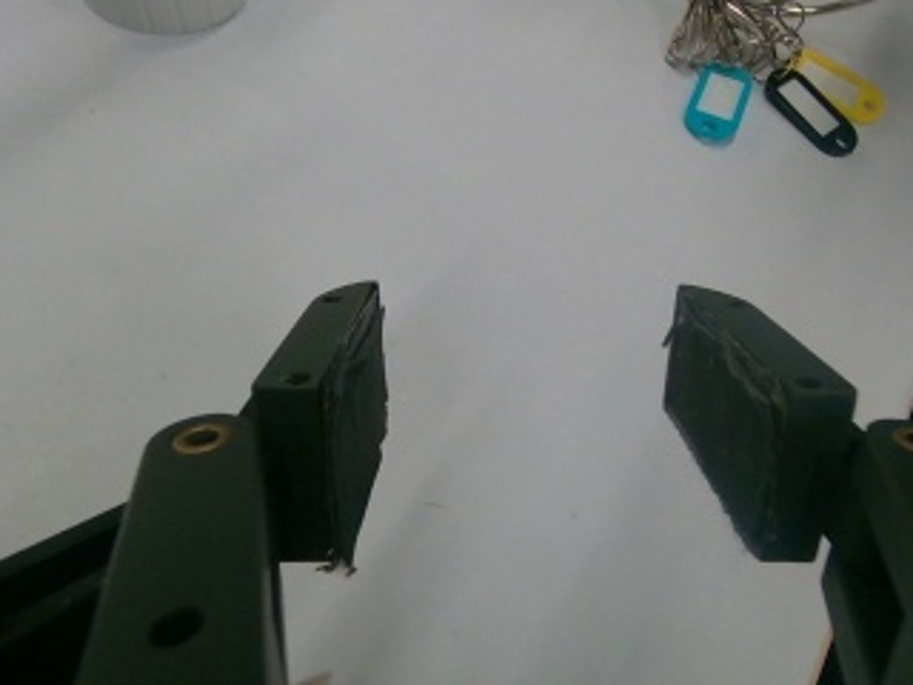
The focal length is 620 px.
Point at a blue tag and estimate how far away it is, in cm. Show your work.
Location: (726, 81)
Edges: (692, 94), (743, 111)
Span in the image = √((743 - 692)² + (111 - 94)²) = 54 px
Real span ≈ 2.3 cm
Distance = focal length · real span / span in the image = 620 · 2.3 / 54 = 26.4 cm
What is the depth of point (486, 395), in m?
0.184
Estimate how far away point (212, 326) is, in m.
0.177
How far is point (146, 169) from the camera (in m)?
0.195
